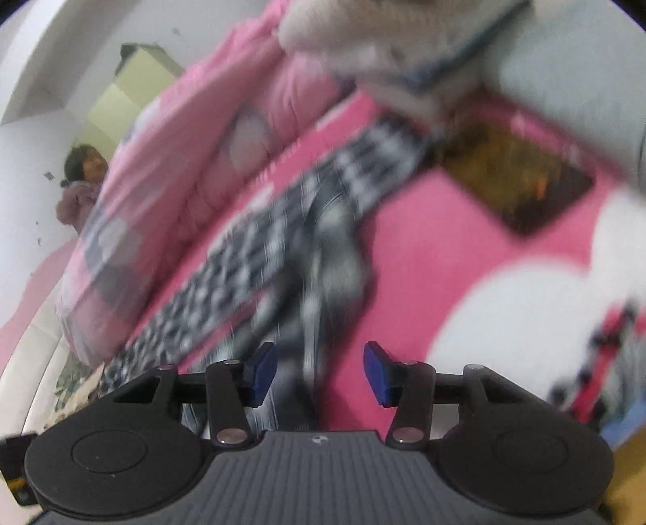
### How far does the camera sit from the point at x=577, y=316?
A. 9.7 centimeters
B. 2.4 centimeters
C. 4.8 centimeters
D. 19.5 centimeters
A.

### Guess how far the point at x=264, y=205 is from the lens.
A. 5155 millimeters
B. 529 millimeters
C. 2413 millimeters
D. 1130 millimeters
B.

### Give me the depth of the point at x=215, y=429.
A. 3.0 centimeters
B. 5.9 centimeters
B.

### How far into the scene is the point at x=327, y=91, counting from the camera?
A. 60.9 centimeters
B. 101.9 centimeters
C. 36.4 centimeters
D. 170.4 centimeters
A.

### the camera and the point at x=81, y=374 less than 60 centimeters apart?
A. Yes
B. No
B.

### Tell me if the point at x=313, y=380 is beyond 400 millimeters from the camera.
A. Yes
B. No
B.

